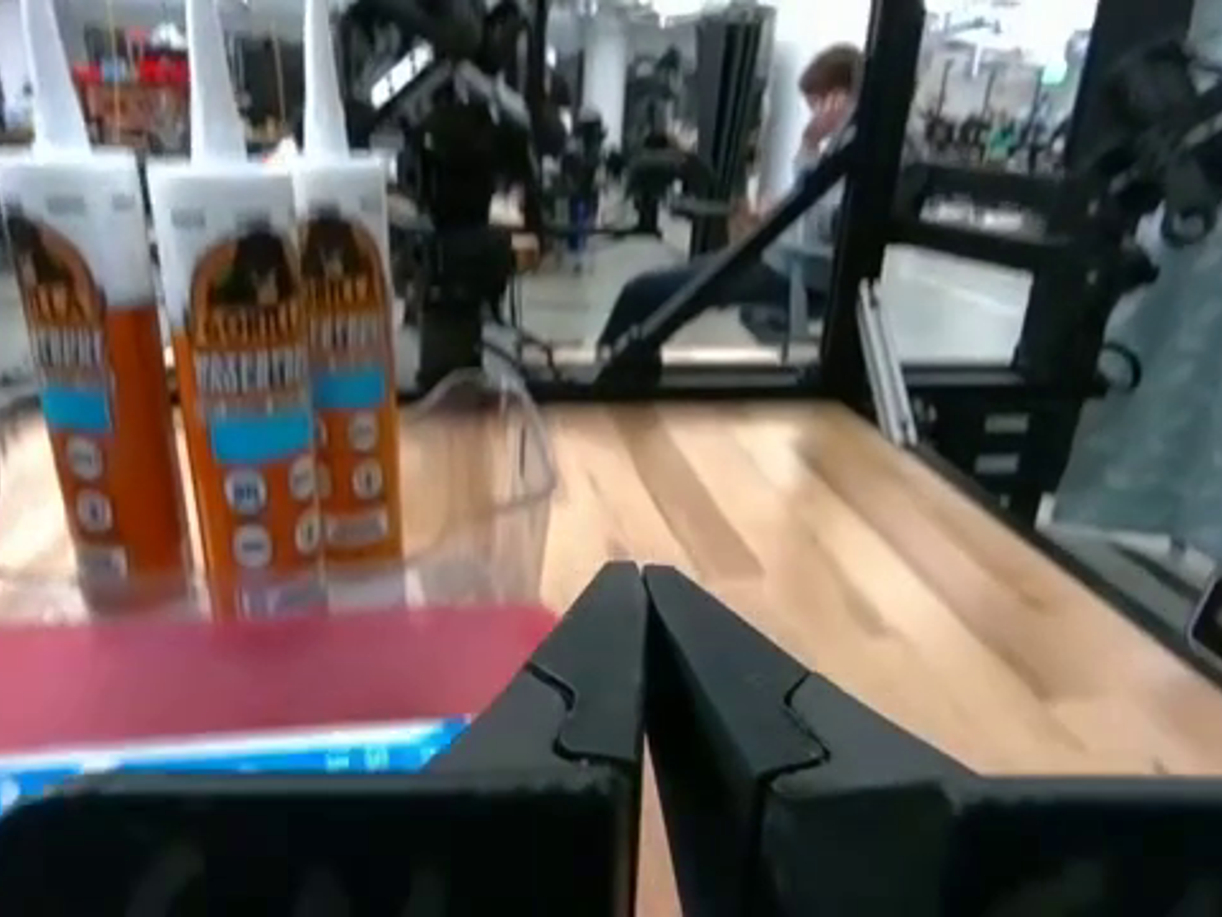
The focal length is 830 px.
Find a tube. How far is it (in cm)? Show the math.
Pixel: (225, 205)
Edges: (169, 315), (298, 300)
Size in pixels = √((298 - 169)² + (315 - 300)²) = 130 px
Physical size ≈ 4.5 cm
Distance = focal length · physical size / size in pixels = 830 · 4.5 / 130 = 28.7 cm
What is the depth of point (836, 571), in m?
0.502
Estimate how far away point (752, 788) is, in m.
0.061
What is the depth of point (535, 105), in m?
0.645
